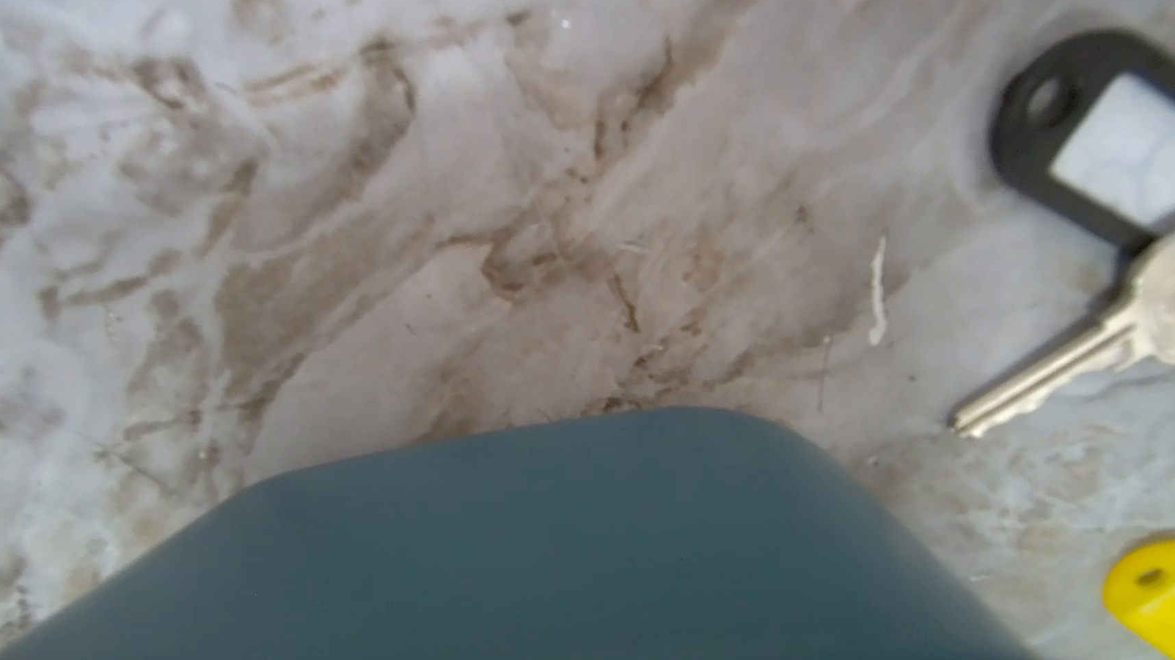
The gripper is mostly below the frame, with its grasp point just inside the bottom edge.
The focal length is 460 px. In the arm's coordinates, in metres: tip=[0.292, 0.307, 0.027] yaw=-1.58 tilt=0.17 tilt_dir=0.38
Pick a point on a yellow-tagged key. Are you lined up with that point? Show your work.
Yellow-tagged key: pixel (1149, 597)
Spot straight below the gripper: (611, 585)
Error right in the image ≈ 0.115 m
Error up in the image ≈ 0.004 m
Image right, in the arm's axes = (cos(yaw), sin(yaw)) = (cos(-1.58), sin(-1.58)) = (-0.009, -1.000)
Image up, in the arm's axes = (-sin(yaw), cos(yaw)) = (1.000, -0.009)
Move = error right * image right + error up * image up = 0.115 * (-0.009, -1.000) + 0.004 * (1.000, -0.009) = (0.003, -0.115) m
New position = tip + move = (0.292, 0.307) + (0.003, -0.115) = (0.295, 0.192) m
Distance to move = sqrt(0.003^2 + (-0.115)^2) = 0.115 m
Lined up (within 0.02 m)? 0.115 >= 0.02, so no
